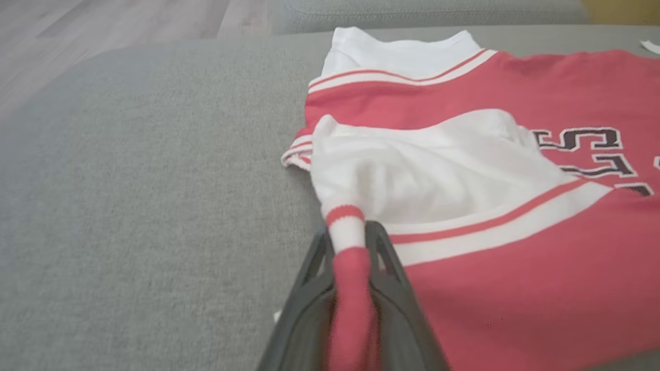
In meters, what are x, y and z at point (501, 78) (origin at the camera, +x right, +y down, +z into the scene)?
(0.131, -0.082, 0.258)

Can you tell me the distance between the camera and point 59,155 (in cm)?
23.9

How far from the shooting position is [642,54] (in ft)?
1.032

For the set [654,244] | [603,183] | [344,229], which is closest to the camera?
[344,229]

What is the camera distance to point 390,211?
0.136m

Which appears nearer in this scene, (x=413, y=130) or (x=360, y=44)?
(x=413, y=130)

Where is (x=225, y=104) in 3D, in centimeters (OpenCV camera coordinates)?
(-7.9, -6.1, 26.7)

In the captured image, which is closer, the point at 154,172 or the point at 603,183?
the point at 603,183

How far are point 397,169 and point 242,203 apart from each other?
91 millimetres

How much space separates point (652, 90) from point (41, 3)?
234.8 cm

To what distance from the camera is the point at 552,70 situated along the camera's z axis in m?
0.264

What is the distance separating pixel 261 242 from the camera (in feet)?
0.569

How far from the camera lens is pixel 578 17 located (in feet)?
1.882

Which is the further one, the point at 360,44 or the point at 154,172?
the point at 360,44

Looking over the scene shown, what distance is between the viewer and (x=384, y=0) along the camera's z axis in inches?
21.59

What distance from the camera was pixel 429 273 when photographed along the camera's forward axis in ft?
0.392

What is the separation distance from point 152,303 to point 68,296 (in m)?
0.042

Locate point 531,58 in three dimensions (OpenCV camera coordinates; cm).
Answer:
(15.9, -10.1, 26.4)

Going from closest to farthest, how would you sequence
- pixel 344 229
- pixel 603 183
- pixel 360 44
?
pixel 344 229 < pixel 603 183 < pixel 360 44

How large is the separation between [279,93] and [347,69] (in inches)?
2.20

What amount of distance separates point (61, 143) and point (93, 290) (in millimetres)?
142

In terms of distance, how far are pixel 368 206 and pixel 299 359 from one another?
0.256 ft

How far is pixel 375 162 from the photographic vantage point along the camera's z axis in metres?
0.149
